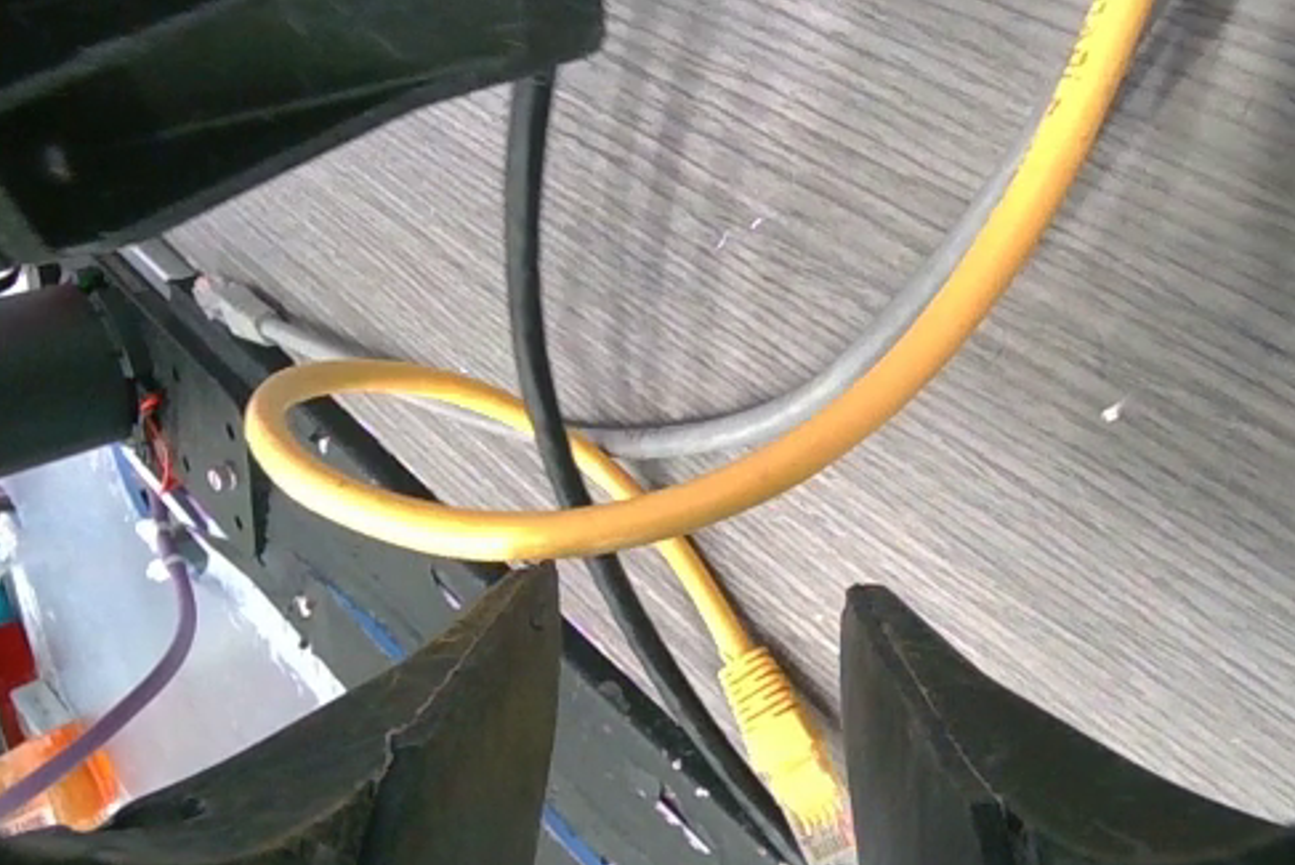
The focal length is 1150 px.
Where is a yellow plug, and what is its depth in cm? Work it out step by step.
Pixel: (777, 730)
Edges: (740, 656), (841, 858)
Size in the image = sqrt((841 - 740)^2 + (858 - 656)^2) = 226 px
Real size ≈ 4.6 cm
Distance = focal length * real size / size in the image = 1150 * 4.6 / 226 = 23.4 cm
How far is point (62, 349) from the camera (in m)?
0.404
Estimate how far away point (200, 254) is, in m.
0.380
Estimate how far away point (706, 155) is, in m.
0.204
